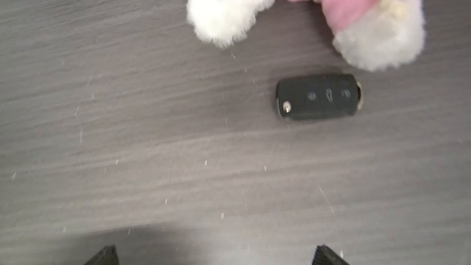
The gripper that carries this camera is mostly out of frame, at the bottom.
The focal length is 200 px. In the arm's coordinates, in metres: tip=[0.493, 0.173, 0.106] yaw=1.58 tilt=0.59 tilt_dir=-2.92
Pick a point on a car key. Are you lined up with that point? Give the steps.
Car key: at (322, 96)
Where the gripper would land: (238, 211)
Error right in the image ≈ 0.072 m
Error up in the image ≈ 0.091 m
Image right, in the arm's axes = (cos(yaw), sin(yaw)) = (cos(1.58), sin(1.58)) = (-0.009, 1.000)
Image up, in the arm's axes = (-sin(yaw), cos(yaw)) = (-1.000, -0.009)
Move = error right * image right + error up * image up = 0.072 * (-0.009, 1.000) + 0.091 * (-1.000, -0.009) = (-0.092, 0.071) m
New position = tip + move = (0.493, 0.173) + (-0.092, 0.071) = (0.401, 0.244) m
Distance to move = sqrt((-0.092)^2 + 0.071^2) = 0.116 m
Lined up (within 0.02 m)? 0.116 >= 0.02, so no
